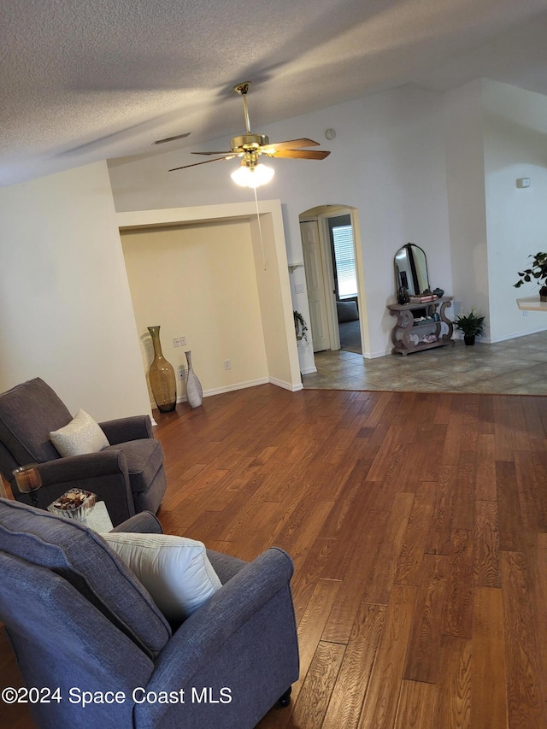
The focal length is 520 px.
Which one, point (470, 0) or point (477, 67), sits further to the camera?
point (477, 67)

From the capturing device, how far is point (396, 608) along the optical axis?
2.35 meters

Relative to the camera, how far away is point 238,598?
1.62m

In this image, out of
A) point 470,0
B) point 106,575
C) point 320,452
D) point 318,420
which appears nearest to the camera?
point 106,575

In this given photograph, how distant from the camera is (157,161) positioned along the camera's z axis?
5680 mm

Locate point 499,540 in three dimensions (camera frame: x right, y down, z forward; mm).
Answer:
(1185, 923, 2752)

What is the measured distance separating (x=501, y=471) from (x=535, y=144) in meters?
5.87

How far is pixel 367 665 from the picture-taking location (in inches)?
80.7

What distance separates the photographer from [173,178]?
5.77 metres

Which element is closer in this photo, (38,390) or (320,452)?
(38,390)

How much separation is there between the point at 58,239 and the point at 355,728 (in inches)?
181

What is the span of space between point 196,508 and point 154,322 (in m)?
3.16

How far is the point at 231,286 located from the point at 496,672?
529 centimetres

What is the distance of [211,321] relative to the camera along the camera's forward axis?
655 centimetres

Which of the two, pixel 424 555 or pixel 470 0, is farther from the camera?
pixel 470 0

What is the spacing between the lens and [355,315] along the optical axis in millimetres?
10641

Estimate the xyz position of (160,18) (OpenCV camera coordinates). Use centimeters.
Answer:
(-43, -130, 198)

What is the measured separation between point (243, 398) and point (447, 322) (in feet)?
11.1

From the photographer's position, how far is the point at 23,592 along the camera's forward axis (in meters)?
1.23

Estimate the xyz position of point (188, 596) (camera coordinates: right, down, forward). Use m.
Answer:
(-0.26, 0.71, 1.62)

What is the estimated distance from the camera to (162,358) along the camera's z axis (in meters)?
6.05

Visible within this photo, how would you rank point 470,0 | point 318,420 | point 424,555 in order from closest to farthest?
point 424,555 < point 470,0 < point 318,420

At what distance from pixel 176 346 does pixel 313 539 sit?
12.8 feet
